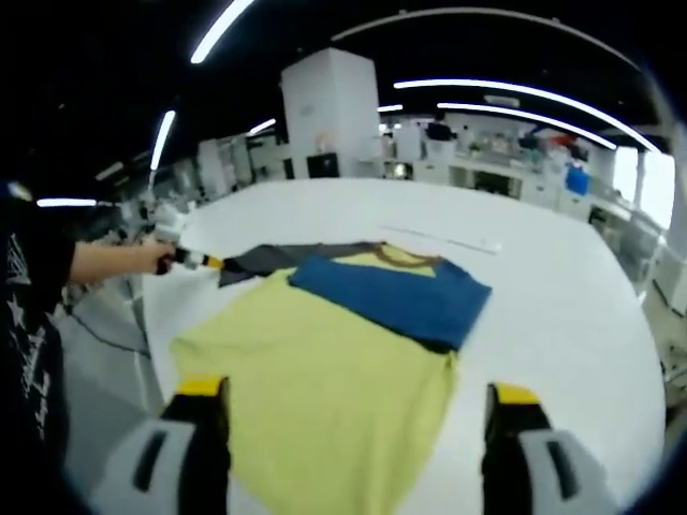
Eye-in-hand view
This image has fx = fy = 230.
Would you say the point at (371, 249) or the point at (311, 166) is farther from the camera? point at (311, 166)
Tell me the distance from the viewpoint to the point at (404, 204). (in centimetres) Number only. 72.0
Could you check if the point at (503, 191) is closer to the camera than 400 centimetres? Yes or no? yes
Would you say the point at (402, 327) or the point at (319, 114) is farther from the camera? point at (319, 114)
In this picture, how far from the camera is the point at (534, 326) (centimetres)? Number only. 23.3
